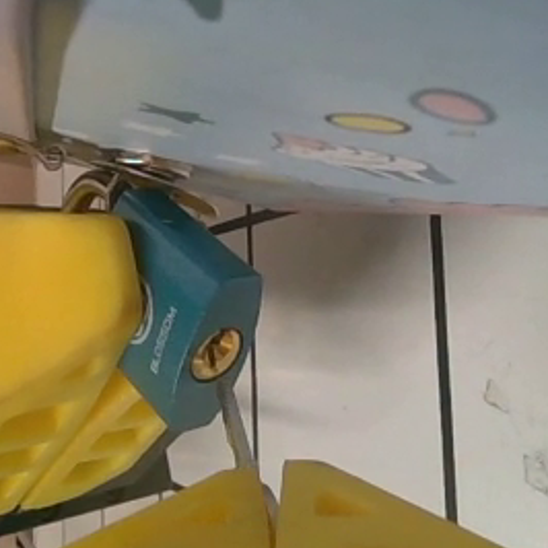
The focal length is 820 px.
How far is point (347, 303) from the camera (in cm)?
21.6
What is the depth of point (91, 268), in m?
0.116
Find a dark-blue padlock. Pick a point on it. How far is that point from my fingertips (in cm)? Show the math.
Where the fingertips would meet: pixel (272, 513), depth: about 9.3 cm
Dark-blue padlock: pixel (202, 295), depth: about 11.0 cm
Ahead = object depth - fingertip depth = 11.0 - 9.3 = 1.7 cm
Right of the fingertips: about -0.9 cm
Down from the fingertips: about -2.3 cm
Distance = sqrt(ahead^2 + right^2 + down^2) = sqrt(1.7^2 + (-0.9)^2 + (-2.3)^2) = 3.0 cm
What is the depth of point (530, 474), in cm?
15.4
